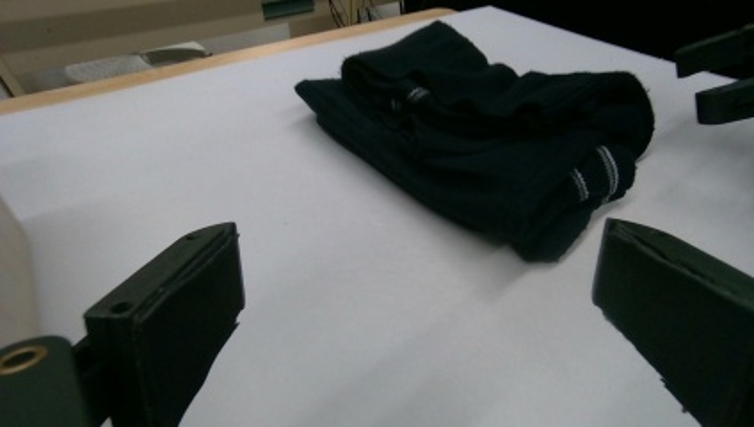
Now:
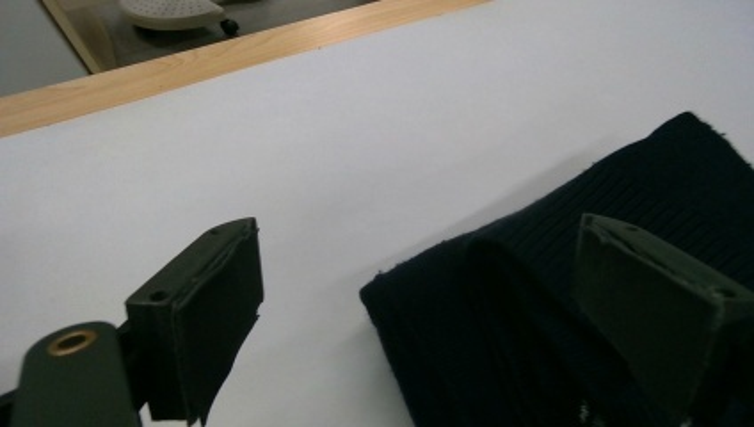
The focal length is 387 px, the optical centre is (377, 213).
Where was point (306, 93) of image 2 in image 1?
[245, 81]
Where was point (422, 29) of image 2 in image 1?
[328, 46]
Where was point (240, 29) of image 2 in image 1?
hidden
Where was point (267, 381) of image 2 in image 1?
[223, 208]
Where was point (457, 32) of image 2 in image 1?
[353, 47]
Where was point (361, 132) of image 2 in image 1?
[284, 98]
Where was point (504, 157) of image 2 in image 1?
hidden
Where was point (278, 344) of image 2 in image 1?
[229, 193]
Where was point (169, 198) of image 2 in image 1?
[148, 136]
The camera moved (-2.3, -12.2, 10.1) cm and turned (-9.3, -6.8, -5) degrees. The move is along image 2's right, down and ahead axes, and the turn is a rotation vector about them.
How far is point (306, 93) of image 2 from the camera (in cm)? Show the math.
In image 1: (245, 81)
Lens distortion: small
Corrected for the turn = (245, 81) rotated by (9.3, 6.8, 5) degrees = (302, 2)
Parallax in y = 2 - 93 = -91 px
Pixels from centre = 2 - 213 = -211 px
Depth = (focal length · move down - pixels from centre · move ahead) / parallax = (387 · (-12.2) - (-211) · 10.1) / (-91) = (-4721.4 - (-2131.1)) / (-91) = -2590.3 / (-91) = 28.5 cm
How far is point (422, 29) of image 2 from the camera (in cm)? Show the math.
In image 1: (328, 46)
Lens distortion: small
Corrected for the turn = (328, 46) rotated by (9.3, 6.8, 5) degrees = (391, -36)
Parallax in y = -36 - 29 = -65 px
Pixels from centre = -36 - 213 = -249 px
Depth = (focal length · move down - pixels from centre · move ahead) / parallax = (387 · (-12.2) - (-249) · 10.1) / (-65) = (-4721.4 - (-2514.9)) / (-65) = -2206.5 / (-65) = 33.9 cm
